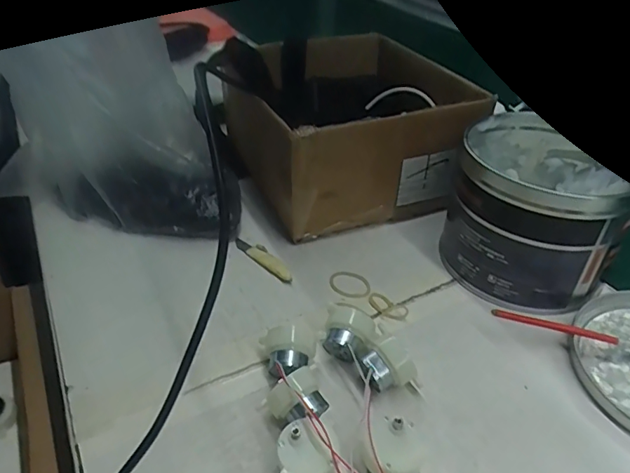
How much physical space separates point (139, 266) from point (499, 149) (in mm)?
318

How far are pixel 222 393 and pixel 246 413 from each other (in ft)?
0.072

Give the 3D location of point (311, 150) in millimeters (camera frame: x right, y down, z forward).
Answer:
(-2, -65, 376)

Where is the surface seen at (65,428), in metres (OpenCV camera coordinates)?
(-0.144, 0.111, 0.289)

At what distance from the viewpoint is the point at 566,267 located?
0.354 metres

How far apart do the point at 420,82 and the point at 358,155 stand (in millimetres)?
152

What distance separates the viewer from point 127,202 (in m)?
0.433

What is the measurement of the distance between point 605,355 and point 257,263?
0.848 ft

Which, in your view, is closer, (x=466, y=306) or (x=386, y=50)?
(x=466, y=306)

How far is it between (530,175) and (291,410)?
0.299 meters

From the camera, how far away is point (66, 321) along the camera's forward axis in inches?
14.54

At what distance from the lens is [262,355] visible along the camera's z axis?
32.5 centimetres

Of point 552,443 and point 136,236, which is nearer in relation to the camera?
point 552,443

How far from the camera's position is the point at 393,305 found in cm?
37.2

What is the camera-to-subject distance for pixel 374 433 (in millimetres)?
259

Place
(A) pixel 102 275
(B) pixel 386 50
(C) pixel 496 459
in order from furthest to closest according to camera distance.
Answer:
(B) pixel 386 50 > (A) pixel 102 275 > (C) pixel 496 459

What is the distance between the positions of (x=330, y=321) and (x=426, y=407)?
3.09 inches

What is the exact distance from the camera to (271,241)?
429 millimetres

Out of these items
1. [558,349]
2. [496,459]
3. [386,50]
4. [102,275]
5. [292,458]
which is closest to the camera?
[292,458]

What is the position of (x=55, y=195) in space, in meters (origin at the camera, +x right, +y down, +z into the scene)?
(-0.243, -0.038, 0.468)

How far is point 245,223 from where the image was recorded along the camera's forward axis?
44.8 cm

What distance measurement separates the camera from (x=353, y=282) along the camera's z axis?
38.9 cm
